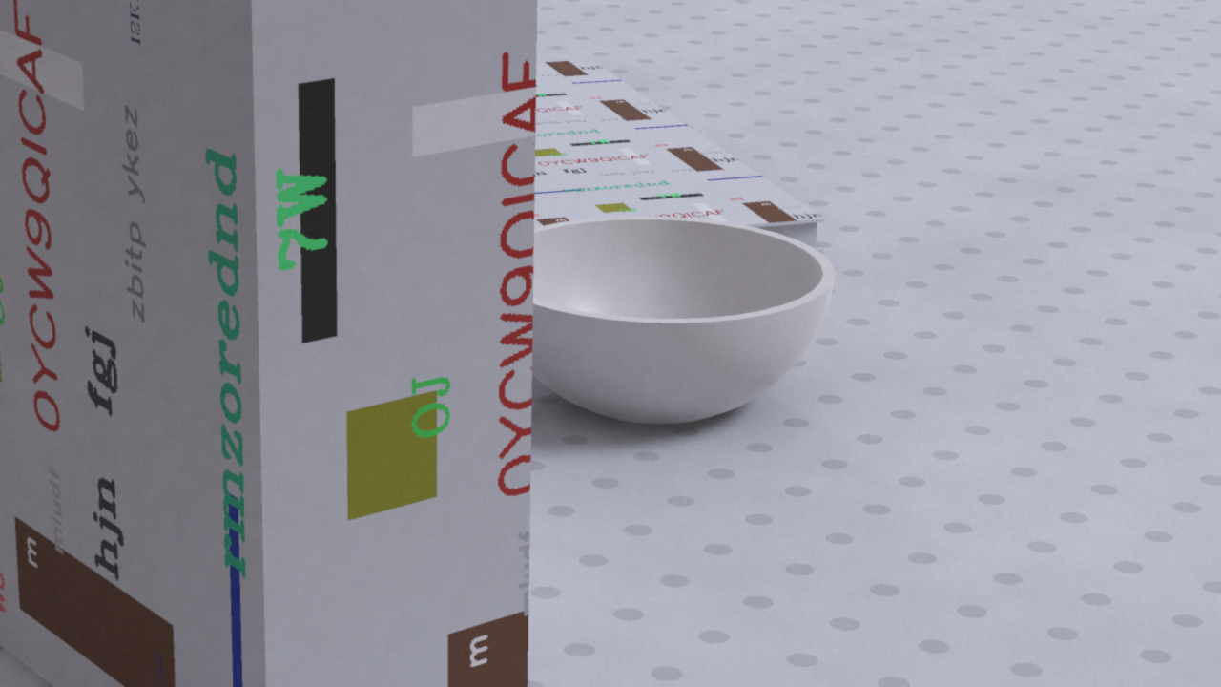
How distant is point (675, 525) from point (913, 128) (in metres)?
0.365

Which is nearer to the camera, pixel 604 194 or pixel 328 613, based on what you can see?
pixel 328 613

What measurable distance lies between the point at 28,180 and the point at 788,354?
219 mm

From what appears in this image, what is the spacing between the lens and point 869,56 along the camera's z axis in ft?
3.381

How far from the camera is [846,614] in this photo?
55.2cm

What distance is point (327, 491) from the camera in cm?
44.1

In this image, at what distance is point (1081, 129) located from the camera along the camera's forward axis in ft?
3.061

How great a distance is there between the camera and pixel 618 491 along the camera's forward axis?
24.08 inches

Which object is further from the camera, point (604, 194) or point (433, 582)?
point (604, 194)

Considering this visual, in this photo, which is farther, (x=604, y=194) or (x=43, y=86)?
(x=604, y=194)

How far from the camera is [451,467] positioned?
0.456 metres

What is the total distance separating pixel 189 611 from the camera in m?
0.461

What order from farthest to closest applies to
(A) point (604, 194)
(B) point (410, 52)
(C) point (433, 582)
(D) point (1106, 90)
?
(D) point (1106, 90) > (A) point (604, 194) > (C) point (433, 582) > (B) point (410, 52)

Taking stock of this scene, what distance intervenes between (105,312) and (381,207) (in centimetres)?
6.2

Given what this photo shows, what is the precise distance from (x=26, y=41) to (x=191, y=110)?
5.7 cm

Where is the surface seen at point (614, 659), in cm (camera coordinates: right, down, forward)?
(0.1, 6.2, 53.0)

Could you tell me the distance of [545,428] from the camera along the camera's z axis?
2.127ft

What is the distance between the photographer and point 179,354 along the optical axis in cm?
44.6

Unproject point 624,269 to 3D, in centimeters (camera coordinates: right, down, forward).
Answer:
(0.4, -1.9, 69.8)

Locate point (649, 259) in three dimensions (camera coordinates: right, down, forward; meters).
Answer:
(0.010, -0.022, 0.699)

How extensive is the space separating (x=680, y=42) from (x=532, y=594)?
51.9 cm

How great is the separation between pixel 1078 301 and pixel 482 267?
33.8 cm

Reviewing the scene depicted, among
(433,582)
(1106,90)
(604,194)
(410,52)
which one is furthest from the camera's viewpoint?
(1106,90)
